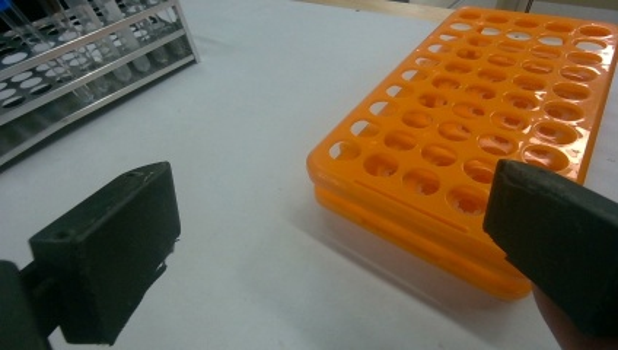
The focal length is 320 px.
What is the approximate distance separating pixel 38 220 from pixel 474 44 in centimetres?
36.2

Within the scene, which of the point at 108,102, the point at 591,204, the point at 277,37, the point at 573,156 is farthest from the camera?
the point at 277,37

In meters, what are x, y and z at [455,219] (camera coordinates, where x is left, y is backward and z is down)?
(-0.065, -0.140, 0.020)

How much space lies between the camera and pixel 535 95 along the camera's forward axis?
0.19 meters

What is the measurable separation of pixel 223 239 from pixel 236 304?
0.04 metres

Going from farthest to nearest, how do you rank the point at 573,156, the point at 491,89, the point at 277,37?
1. the point at 277,37
2. the point at 491,89
3. the point at 573,156

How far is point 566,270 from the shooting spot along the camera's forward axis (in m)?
0.07

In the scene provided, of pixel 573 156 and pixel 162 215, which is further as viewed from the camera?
pixel 573 156

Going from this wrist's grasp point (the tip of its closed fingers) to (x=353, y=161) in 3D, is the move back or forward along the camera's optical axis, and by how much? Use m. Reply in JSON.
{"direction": "forward", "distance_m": 0.059}

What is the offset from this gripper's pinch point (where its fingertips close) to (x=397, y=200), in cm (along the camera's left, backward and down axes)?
(-3.3, -3.9, 0.6)

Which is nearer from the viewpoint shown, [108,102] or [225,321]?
[225,321]

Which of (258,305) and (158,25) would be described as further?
(158,25)

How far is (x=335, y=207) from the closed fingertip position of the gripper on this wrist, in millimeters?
78

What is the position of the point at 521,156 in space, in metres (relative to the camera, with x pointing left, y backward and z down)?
(-0.109, -0.161, -0.009)

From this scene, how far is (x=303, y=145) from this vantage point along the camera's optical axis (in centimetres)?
25.8

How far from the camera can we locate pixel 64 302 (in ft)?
0.19

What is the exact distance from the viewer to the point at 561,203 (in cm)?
6.5

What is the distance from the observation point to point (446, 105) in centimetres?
19.5

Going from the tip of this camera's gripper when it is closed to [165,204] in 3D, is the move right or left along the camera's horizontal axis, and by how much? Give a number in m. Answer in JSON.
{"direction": "left", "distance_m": 0.044}

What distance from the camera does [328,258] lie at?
0.612ft

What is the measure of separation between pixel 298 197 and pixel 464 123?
0.11 m

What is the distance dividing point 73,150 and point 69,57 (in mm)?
95

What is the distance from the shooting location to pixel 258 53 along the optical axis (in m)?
0.38

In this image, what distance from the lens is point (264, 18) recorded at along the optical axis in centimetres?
45.9

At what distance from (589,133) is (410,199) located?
0.348 ft

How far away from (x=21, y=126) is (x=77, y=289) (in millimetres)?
318

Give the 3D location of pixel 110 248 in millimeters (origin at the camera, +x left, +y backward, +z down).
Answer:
(39, -61, 14)
